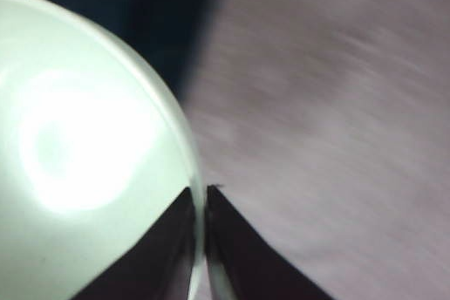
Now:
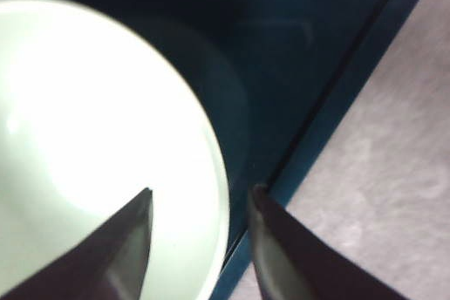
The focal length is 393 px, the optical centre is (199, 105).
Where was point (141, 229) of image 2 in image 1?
on the gripper
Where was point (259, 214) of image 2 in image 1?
on the gripper
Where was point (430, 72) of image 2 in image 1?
[263, 8]
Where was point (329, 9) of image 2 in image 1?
out of view
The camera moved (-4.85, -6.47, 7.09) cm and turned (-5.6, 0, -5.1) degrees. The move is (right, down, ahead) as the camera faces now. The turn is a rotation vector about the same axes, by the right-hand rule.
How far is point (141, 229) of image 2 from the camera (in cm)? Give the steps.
Same point in image 1: it moves with the camera, so can't triangulate
Depth ≈ 10.3 cm
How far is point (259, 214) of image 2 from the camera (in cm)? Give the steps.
Same point in image 1: it moves with the camera, so can't triangulate
Depth ≈ 10.4 cm
